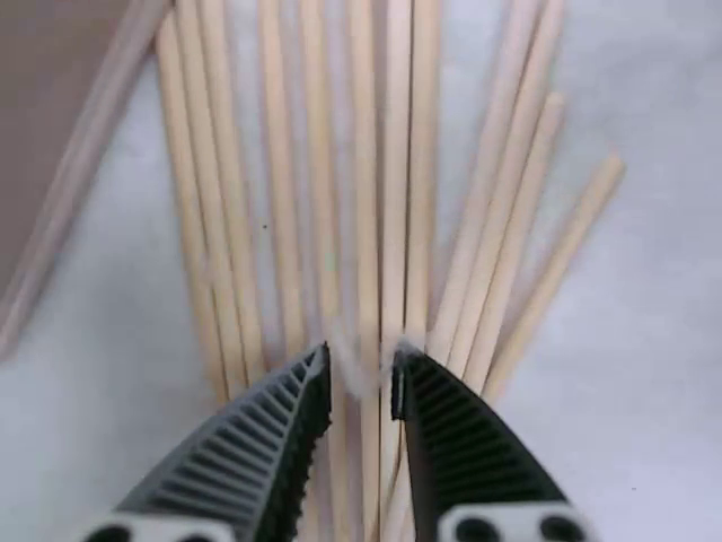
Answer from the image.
- distance camera the surface at (555, 444)
1) 61 mm
2) 96 mm
3) 39 mm
4) 151 mm
- 4)
- Estimate the camera's range to the surface at (116, 85).
1) 69 mm
2) 117 mm
- 2)
- Distance of the surface at (562, 71) from the lens?
1) 65 mm
2) 36 mm
3) 214 mm
4) 118 mm
- 4)
- Depth reading at the surface at (448, 223)?
1) 205 mm
2) 321 mm
3) 130 mm
- 3)
- Along the viewing direction, how far away is the surface at (668, 199)?
1) 255 mm
2) 88 mm
3) 179 mm
4) 126 mm
- 4)
